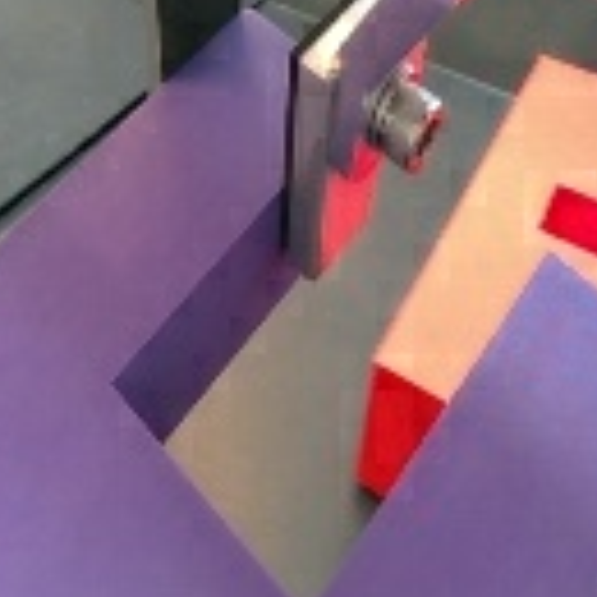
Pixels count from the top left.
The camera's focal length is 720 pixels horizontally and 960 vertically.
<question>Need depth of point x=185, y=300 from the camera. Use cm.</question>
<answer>approx. 12.1 cm</answer>
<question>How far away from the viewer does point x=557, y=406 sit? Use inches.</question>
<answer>approx. 4.6 in</answer>
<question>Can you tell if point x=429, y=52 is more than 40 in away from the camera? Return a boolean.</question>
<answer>false</answer>
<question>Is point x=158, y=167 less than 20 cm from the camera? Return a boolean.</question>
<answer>true</answer>
